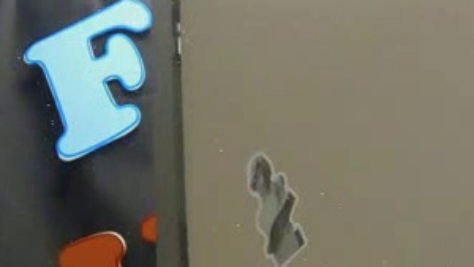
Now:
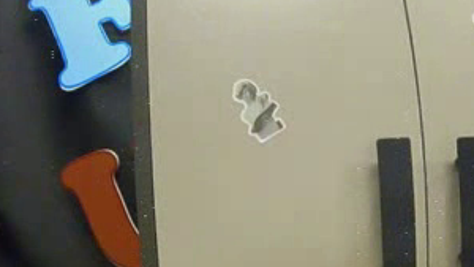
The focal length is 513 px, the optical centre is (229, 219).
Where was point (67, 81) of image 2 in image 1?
[66, 149]
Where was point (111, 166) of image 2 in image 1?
[116, 251]
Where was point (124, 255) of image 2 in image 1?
out of view
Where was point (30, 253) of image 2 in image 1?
out of view
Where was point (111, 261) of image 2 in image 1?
out of view
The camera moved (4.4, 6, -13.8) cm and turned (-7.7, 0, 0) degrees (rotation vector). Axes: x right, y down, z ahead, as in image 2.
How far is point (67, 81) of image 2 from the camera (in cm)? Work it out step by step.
Match in image 1: (66, 149)
Lens distortion: too large to triangulate
Depth by eye ≈ 104.0 cm
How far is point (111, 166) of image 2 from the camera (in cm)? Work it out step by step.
Match in image 1: (116, 251)
Lens distortion: too large to triangulate
Depth by eye ≈ 105.3 cm
